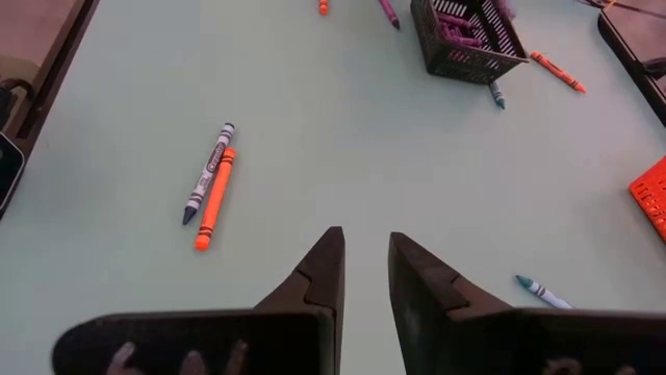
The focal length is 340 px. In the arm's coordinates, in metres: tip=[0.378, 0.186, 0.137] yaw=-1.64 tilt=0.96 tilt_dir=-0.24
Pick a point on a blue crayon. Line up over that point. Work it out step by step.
Blue crayon: at (495, 92)
Spot straight below the gripper: (306, 329)
Gap right in the image ~ 0.216 m
Gap up in the image ~ 0.279 m
Image right, in the arm's axes = (cos(yaw), sin(yaw)) = (cos(-1.64), sin(-1.64)) = (-0.069, -0.998)
Image up, in the arm's axes = (-sin(yaw), cos(yaw)) = (0.998, -0.069)
Move = gap right * image right + gap up * image up = 0.216 * (-0.069, -0.998) + 0.279 * (0.998, -0.069) = (0.264, -0.235) m
Target = tip + move = (0.378, 0.186) + (0.264, -0.235) = (0.642, -0.049) m
Length of the move = sqrt(0.264**2 + (-0.235)**2) = 0.353 m
Already lined up (within 0.02 m)? 0.353 >= 0.02, so no
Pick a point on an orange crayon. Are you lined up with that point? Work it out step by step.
Orange crayon: at (206, 228)
Spot straight below the gripper: (306, 329)
Gap right in the image ~ -0.073 m
Gap up in the image ~ 0.057 m
Image right, in the arm's axes = (cos(yaw), sin(yaw)) = (cos(-1.64), sin(-1.64)) = (-0.069, -0.998)
Image up, in the arm's axes = (-sin(yaw), cos(yaw)) = (0.998, -0.069)
Move = gap right * image right + gap up * image up = -0.073 * (-0.069, -0.998) + 0.057 * (0.998, -0.069) = (0.062, 0.069) m
Target = tip + move = (0.378, 0.186) + (0.062, 0.069) = (0.440, 0.255) m
Length of the move = sqrt(0.062**2 + 0.069**2) = 0.093 m
Lined up (within 0.02 m)? 0.093 >= 0.02, so no
